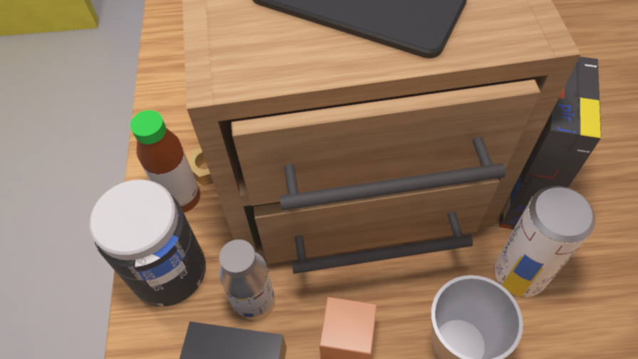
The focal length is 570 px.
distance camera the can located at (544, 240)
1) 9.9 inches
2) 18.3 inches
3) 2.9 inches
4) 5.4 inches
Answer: 2)
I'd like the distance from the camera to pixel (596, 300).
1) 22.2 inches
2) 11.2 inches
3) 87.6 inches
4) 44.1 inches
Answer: 1)
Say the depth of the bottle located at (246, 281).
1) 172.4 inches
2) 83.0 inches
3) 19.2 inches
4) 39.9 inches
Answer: 3)
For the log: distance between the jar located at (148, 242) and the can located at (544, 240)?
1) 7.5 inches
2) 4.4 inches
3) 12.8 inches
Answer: 3)
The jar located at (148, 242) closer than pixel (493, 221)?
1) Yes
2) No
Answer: 1)
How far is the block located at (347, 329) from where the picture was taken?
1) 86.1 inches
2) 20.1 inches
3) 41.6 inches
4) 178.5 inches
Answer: 2)
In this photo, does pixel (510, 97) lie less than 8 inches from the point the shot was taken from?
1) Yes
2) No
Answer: 2)
